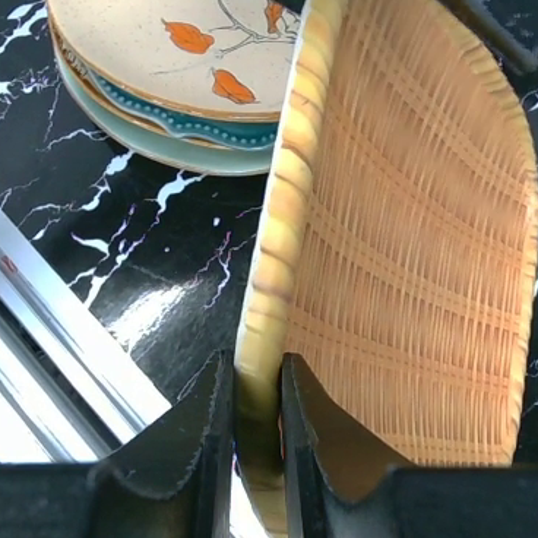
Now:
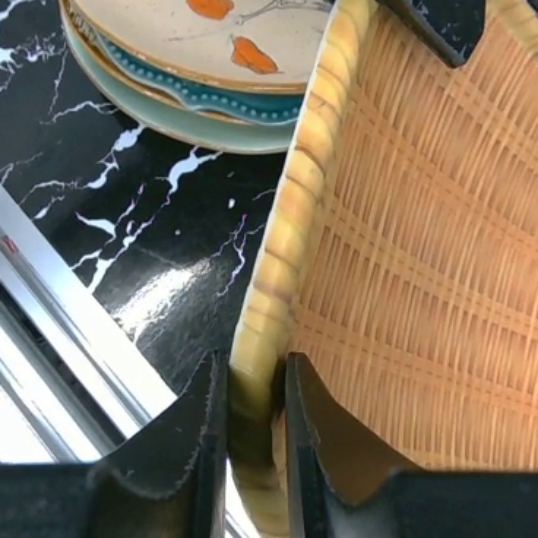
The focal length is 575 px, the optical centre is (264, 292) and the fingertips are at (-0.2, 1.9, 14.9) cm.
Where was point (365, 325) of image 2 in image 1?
[338, 318]
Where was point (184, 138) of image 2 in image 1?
[171, 162]
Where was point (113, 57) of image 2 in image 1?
[103, 90]
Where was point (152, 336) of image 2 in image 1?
[145, 347]
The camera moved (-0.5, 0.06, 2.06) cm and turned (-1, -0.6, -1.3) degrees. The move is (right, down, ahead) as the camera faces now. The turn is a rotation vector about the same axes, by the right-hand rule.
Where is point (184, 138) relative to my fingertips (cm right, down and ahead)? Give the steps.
Same point in image 1: (171, 162)
Lens distortion: small
Without the rotation = (171, 162) rotated by (1, 0.6, 1.3) degrees = (180, 150)
Shift in y = 150 − 138 = 12 px
Pixels from centre = 150 − 292 = -142 px
Depth = (focal length × move down − pixels from centre × move ahead) ÷ shift = (575 × 0.06 − (-142) × 2.06) ÷ 12 = (34.5 − (-292.52)) ÷ 12 = 327.02 ÷ 12 = 27.3 cm
Right of the camera = (x − centre x) × depth ÷ focal length = (184 − 264) × 27.3 ÷ 575 = -3.8 cm
Down from the camera = (y − centre y) × depth ÷ focal length = (138 − 292) × 27.3 ÷ 575 = -7.3 cm
From the fingertips = (right, down, depth) − fingertips = (-3.8, -7.3, 27.3) − (-0.2, 1.9, 14.9) = (-3.6, -9.2, 12.4) cm
If I closed now, would that point be between the fingertips? no
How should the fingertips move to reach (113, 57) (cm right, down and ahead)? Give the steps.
Same point in image 1: (103, 90)
Lens distortion: small
Without the rotation = (103, 90) rotated by (1, 0.6, 1.3) degrees = (113, 76)
Shift in y = 76 − 57 = 19 px
Pixels from centre = 76 − 292 = -216 px
Depth = (focal length × move down − pixels from centre × move ahead) ÷ shift = (575 × 0.06 − (-216) × 2.06) ÷ 19 = (34.5 − (-444.96)) ÷ 19 = 479.46 ÷ 19 = 25.2 cm
Right of the camera = (x − centre x) × depth ÷ focal length = (113 − 264) × 25.2 ÷ 575 = -6.6 cm
Down from the camera = (y − centre y) × depth ÷ focal length = (57 − 292) × 25.2 ÷ 575 = -10.3 cm
From the fingertips = (right, down, depth) − fingertips = (-6.6, -10.3, 25.2) − (-0.2, 1.9, 14.9) = (-6.4, -12.2, 10.3) cm
If I closed now, would that point be between the fingertips? no
